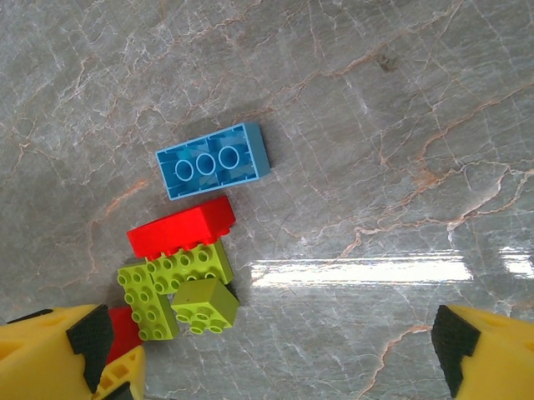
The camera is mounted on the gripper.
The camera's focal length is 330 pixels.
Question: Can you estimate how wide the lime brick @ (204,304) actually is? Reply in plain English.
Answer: The lime brick @ (204,304): about 0.045 m.

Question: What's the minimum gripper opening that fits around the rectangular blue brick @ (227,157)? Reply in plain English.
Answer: Close to 0.031 m.

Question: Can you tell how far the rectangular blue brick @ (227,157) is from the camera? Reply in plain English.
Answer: Depth: 0.188 m.

